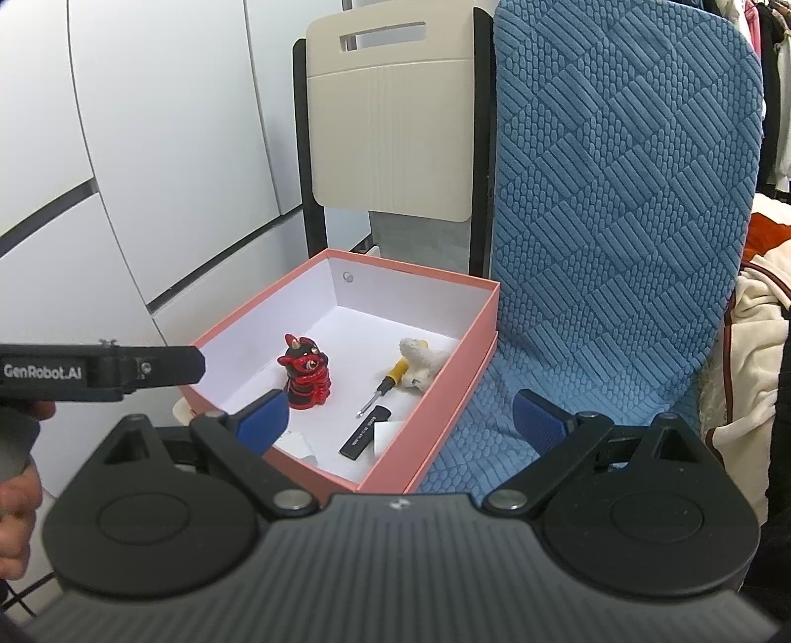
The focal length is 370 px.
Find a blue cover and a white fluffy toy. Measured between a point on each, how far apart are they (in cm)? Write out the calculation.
Blue cover: pixel (630, 106), depth: about 31.7 cm
White fluffy toy: pixel (424, 362), depth: about 47.2 cm
Difference in the image plane: about 38.6 cm
Depth difference = 47.2 - 31.7 = 15.5 cm
Straight-line distance = sqrt(difference in the image plane^2 + depth difference^2) = sqrt(38.6^2 + 15.5^2) = 41.6 cm
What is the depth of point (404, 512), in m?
0.053
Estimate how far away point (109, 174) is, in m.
0.398
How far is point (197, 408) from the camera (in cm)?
39.7
